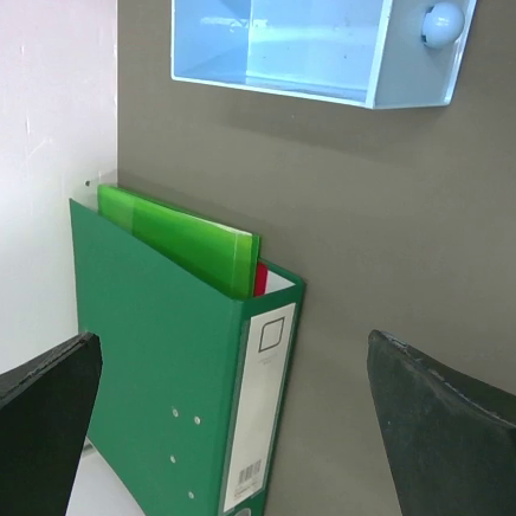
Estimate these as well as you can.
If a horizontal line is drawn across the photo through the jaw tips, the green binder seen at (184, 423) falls below it.
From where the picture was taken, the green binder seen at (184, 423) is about 15.4 inches away.
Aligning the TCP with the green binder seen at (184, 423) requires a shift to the left.
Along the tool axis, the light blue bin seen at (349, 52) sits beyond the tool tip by 8.6 inches.
